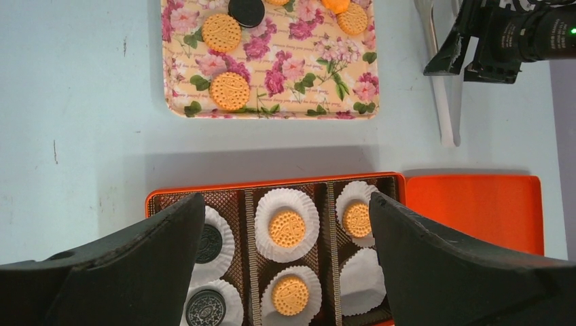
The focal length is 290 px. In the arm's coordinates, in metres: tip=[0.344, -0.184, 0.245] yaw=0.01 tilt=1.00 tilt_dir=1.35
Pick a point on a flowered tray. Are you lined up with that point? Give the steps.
Flowered tray: pixel (306, 66)
Going straight down, the gripper lands at: (231, 192)
Offset right in the picture ≈ 0.109 m
Offset up in the picture ≈ 0.175 m
Picture right, in the arm's axes = (cos(yaw), sin(yaw)) = (cos(0.01), sin(0.01)) = (1.000, 0.010)
Picture up, in the arm's axes = (-sin(yaw), cos(yaw)) = (-0.010, 1.000)
Move = offset right × picture right + offset up × picture up = 0.109 × (1.000, 0.010) + 0.175 × (-0.010, 1.000) = (0.107, 0.176) m
Target = tip + move = (0.344, -0.184) + (0.107, 0.176) = (0.451, -0.008) m
Distance to move = √(0.107² + 0.176²) = 0.206 m
Lined up (within 0.02 m)? 0.206 ≥ 0.02, so no
